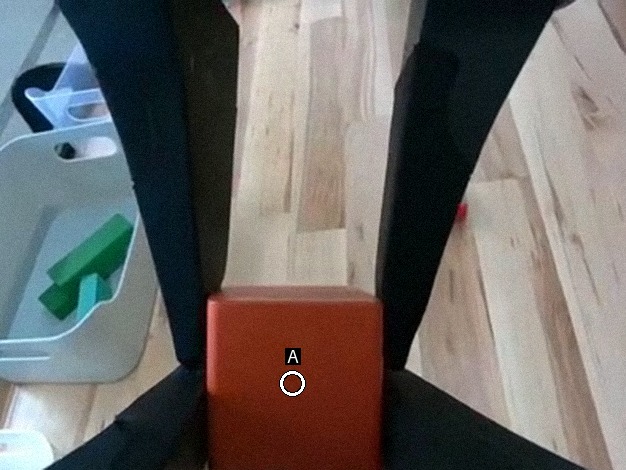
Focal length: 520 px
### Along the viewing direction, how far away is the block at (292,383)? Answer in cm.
about 9.0 centimeters

